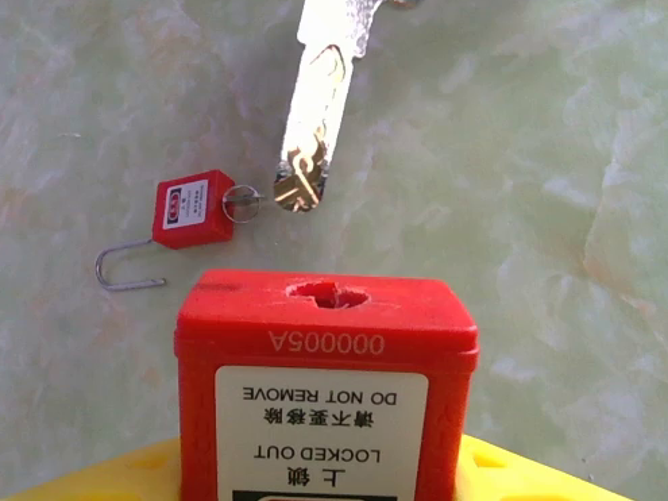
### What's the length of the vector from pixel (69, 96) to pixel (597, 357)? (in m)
0.412 m

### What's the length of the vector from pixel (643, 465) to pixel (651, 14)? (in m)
0.208 m

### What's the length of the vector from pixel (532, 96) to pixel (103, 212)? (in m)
0.280 m

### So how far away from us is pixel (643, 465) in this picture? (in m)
0.209 m

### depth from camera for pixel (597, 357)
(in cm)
22.6 cm

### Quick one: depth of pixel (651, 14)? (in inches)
10.4 in

